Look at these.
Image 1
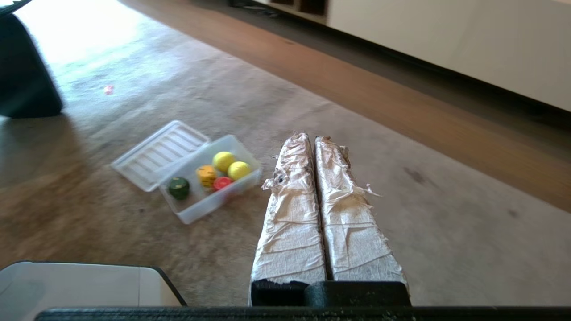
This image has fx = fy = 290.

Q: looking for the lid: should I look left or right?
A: left
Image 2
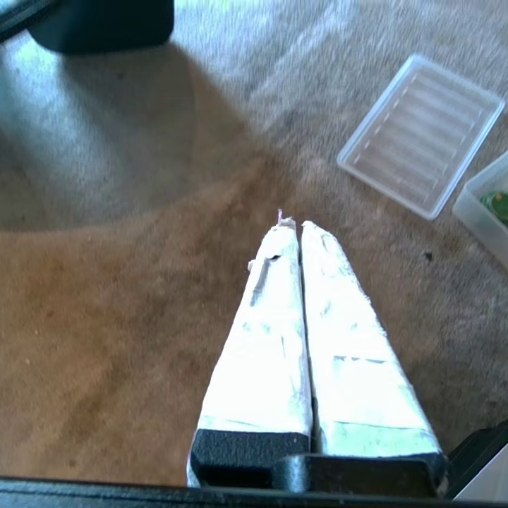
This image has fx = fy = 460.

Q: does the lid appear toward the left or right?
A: right
